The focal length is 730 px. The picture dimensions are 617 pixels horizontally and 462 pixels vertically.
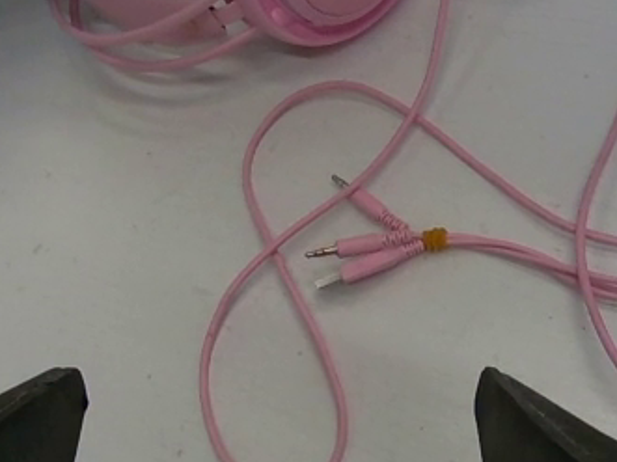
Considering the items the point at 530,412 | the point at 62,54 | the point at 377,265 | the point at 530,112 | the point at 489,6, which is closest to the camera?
the point at 530,412

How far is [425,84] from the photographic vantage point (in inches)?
14.51

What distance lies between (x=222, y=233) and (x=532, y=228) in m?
0.149

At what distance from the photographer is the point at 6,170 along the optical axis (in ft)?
1.398

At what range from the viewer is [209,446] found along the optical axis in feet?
1.067

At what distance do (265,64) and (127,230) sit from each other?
11.6 centimetres

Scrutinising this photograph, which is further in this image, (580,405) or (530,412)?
(580,405)

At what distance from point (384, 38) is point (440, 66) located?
3.5cm

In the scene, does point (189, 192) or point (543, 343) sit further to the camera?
point (189, 192)

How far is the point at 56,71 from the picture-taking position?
0.447 meters

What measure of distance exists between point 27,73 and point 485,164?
0.927 feet

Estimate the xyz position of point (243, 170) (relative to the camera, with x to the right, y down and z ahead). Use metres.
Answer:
(-0.034, -0.030, 0.382)

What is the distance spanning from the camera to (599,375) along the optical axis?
29.3cm

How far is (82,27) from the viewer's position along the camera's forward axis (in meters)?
0.429

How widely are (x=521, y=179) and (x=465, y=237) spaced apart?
3.8cm

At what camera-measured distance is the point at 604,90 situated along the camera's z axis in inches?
13.61

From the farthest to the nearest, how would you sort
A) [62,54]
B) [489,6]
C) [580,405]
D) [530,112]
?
[62,54]
[489,6]
[530,112]
[580,405]

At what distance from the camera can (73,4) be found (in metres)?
0.421

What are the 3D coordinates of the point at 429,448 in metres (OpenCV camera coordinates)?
(0.051, 0.091, 0.299)

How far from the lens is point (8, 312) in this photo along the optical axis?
385 millimetres

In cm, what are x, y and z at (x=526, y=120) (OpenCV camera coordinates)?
(10.3, -5.1, 35.0)

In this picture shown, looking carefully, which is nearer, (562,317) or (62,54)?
(562,317)

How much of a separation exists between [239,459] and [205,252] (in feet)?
0.346
